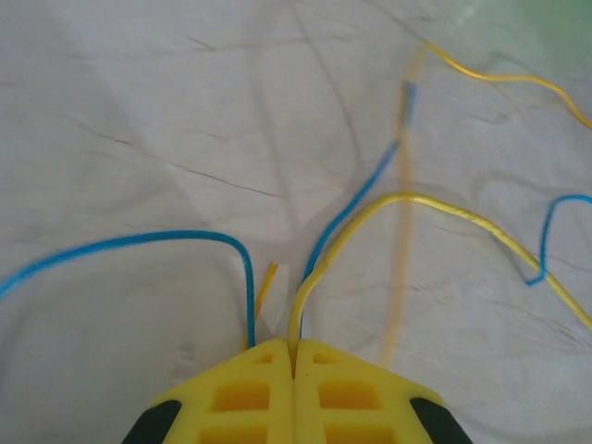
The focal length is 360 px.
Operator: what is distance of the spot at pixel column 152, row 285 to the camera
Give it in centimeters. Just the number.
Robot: 8.9
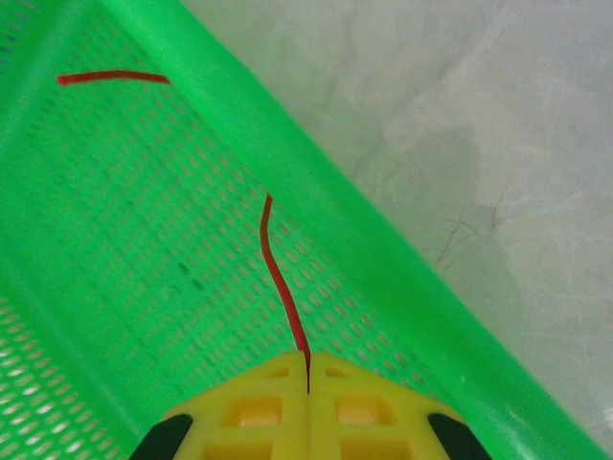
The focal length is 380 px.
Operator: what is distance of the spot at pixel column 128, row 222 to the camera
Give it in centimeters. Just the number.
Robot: 21.3
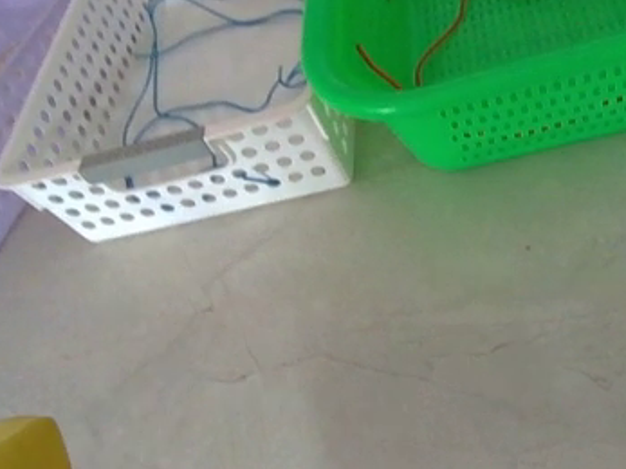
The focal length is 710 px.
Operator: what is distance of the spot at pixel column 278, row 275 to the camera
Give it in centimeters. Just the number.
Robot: 42.5
